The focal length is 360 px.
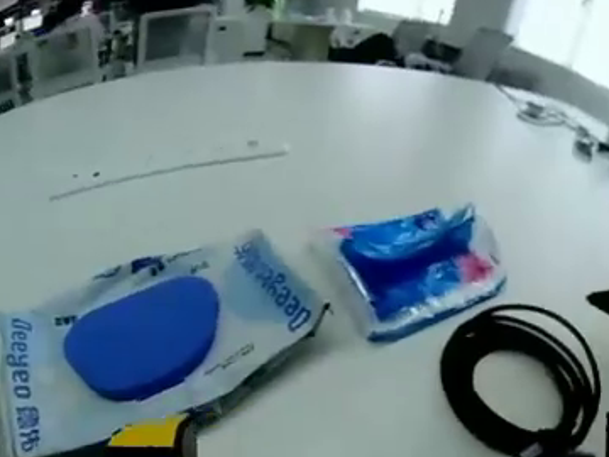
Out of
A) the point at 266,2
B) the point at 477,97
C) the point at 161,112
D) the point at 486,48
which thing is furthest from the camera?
the point at 266,2

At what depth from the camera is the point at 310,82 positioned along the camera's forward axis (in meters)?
0.742

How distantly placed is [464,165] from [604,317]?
0.916 feet

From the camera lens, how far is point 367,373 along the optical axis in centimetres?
19.2

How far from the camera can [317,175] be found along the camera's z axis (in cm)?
38.3

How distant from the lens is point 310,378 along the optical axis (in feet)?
0.620

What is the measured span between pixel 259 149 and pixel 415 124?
282 millimetres

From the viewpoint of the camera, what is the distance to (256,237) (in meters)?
0.256

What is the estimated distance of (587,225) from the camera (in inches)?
13.98

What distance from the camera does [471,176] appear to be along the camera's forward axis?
420mm

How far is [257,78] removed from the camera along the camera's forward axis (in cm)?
73.9

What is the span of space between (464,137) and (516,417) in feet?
1.593

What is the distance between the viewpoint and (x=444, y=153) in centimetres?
47.2

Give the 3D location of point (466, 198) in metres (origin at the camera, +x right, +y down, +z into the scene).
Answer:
(0.177, -0.036, 0.369)

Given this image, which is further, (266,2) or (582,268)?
(266,2)

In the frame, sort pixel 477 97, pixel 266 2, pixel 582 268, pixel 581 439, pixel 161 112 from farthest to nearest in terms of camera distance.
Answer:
pixel 266 2, pixel 477 97, pixel 161 112, pixel 582 268, pixel 581 439

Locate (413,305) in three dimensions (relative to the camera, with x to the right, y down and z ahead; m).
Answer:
(0.072, 0.051, 0.228)

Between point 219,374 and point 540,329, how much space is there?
21.6cm

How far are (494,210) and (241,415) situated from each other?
330 millimetres

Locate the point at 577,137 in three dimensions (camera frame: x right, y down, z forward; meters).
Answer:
(0.719, -0.275, 0.749)

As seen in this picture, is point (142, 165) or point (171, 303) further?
point (142, 165)

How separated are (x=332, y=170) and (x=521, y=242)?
8.52 inches

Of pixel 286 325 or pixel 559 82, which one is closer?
pixel 286 325
